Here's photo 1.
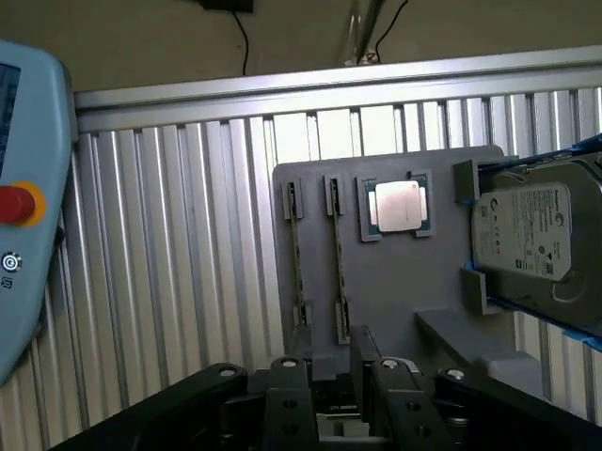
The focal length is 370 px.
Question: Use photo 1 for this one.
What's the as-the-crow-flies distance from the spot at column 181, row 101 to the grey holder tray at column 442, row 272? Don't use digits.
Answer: Twenty-nine centimetres.

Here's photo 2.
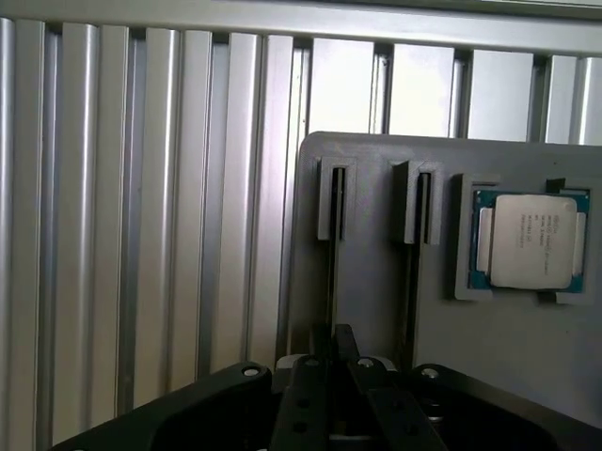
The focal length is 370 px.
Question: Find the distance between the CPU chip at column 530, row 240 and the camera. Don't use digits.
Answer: Sixteen centimetres.

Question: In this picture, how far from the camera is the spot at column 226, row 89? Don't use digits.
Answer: Eighteen centimetres.

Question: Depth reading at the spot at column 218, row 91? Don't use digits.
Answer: Eighteen centimetres.

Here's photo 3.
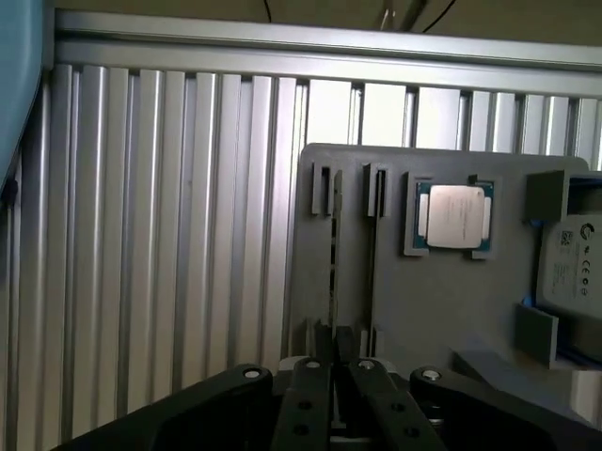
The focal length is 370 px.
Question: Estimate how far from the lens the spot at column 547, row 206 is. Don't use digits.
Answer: Twenty-four centimetres.

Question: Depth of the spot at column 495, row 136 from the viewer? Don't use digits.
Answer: Twenty-seven centimetres.

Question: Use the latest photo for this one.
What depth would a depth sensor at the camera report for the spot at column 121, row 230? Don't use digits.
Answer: Twenty-seven centimetres.

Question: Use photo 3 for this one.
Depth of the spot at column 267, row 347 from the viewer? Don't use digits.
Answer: Twenty-seven centimetres.

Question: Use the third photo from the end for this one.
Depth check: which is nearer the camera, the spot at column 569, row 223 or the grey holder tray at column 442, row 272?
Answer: The spot at column 569, row 223.

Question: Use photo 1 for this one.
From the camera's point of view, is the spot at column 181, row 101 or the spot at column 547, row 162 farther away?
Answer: The spot at column 181, row 101.

